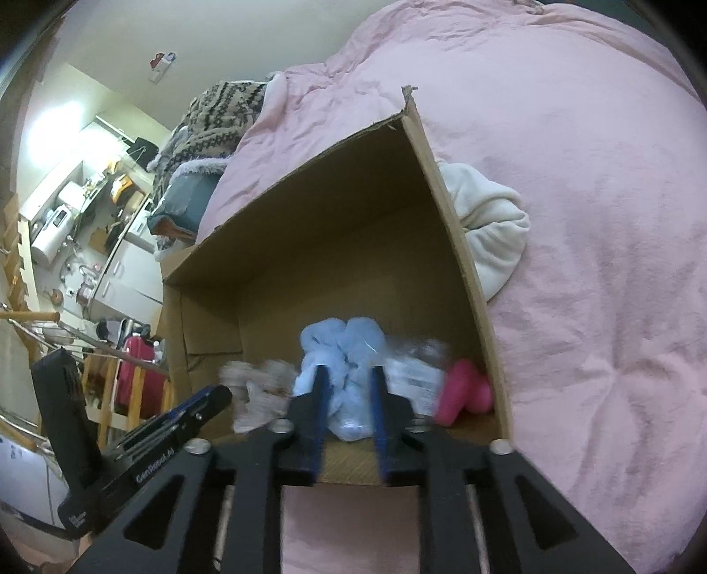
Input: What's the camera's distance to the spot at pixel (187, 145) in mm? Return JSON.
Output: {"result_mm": 555}
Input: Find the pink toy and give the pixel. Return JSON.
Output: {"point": [468, 390]}
